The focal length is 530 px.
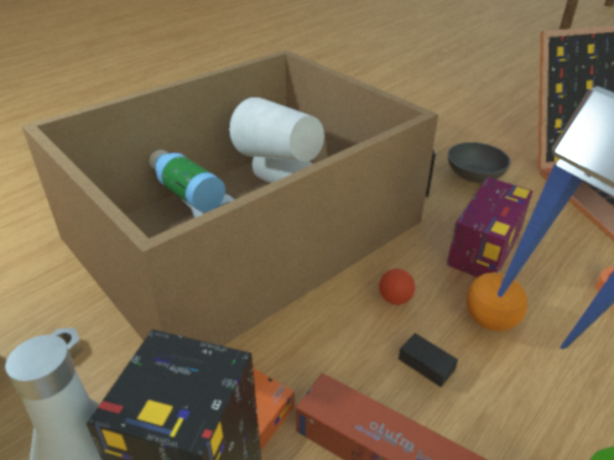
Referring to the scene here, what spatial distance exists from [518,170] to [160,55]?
2.875 feet

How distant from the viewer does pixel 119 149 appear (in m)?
0.713

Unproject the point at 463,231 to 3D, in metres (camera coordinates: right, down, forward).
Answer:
(0.191, 0.002, 0.645)

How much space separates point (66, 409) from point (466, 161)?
73.4 centimetres

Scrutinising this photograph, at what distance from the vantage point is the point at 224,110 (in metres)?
0.796

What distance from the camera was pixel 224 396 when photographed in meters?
0.305

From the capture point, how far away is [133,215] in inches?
30.26

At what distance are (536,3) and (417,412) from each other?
1.593 m

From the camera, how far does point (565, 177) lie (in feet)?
1.386

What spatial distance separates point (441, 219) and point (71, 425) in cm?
57.6

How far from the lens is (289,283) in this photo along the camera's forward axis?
615 mm

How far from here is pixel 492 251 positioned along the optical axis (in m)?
0.637

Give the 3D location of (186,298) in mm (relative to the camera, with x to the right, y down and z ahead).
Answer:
(-115, 65, 514)

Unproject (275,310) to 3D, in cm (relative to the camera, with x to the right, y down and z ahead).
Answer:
(-3.6, 9.4, 62.3)

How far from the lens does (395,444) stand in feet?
1.494

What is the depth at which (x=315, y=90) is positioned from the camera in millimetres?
803
